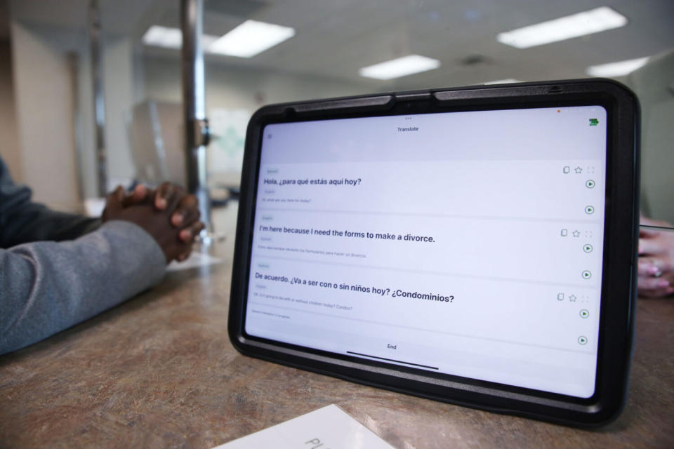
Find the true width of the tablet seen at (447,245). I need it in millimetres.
255 mm
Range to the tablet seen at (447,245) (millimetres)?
289 mm
